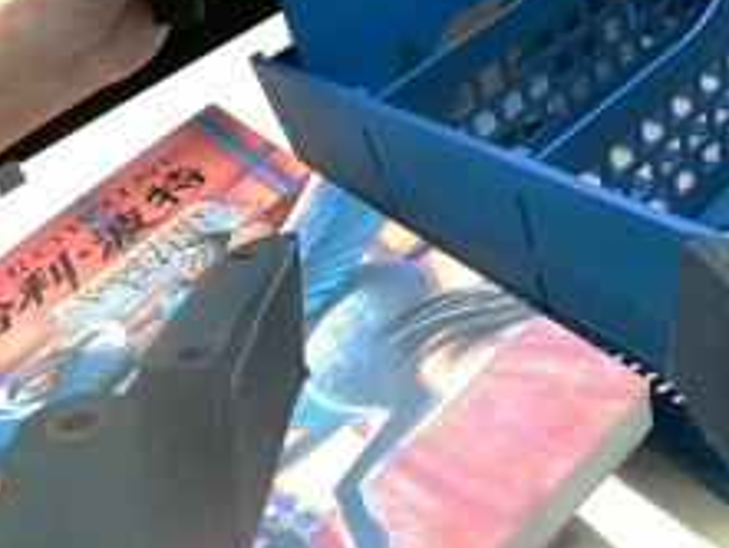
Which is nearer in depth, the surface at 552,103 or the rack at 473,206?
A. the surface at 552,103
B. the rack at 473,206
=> B.
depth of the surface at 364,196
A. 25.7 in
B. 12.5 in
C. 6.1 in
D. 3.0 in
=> B.
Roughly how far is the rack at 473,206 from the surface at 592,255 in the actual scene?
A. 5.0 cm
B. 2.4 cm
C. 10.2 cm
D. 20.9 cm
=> A.
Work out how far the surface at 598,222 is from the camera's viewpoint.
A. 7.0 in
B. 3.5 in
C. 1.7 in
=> A.
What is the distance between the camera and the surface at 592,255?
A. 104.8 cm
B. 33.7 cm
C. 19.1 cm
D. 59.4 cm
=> C.
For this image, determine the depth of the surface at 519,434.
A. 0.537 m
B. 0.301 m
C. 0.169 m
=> C.
